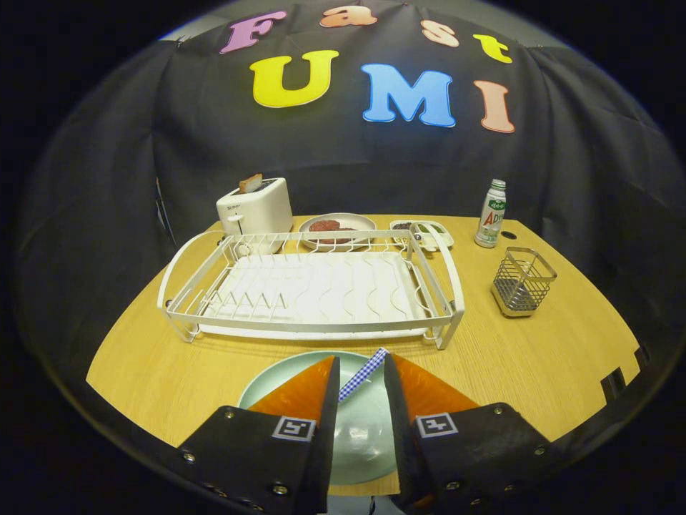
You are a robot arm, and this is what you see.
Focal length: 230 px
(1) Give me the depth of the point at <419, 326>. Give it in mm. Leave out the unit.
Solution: 248
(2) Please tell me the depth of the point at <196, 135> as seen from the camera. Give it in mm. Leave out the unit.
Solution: 614
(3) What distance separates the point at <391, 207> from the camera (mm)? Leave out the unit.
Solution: 824
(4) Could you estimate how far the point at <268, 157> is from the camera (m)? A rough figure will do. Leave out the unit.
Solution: 0.70
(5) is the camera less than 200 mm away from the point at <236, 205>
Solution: no
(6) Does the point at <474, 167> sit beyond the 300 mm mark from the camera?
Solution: yes
